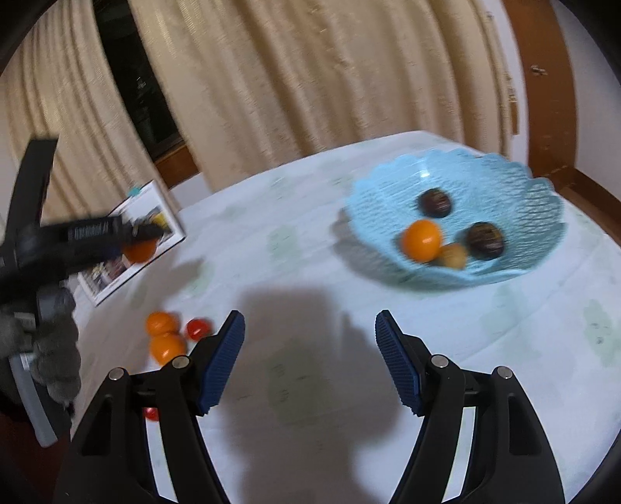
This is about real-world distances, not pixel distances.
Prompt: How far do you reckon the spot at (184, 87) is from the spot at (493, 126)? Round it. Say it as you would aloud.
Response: one hundred seven centimetres

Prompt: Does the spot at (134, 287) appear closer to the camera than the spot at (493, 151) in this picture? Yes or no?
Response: yes

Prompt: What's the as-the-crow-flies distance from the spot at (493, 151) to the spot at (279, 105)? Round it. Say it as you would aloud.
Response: eighty-three centimetres

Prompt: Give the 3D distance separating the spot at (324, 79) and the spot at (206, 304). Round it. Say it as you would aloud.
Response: seventy centimetres

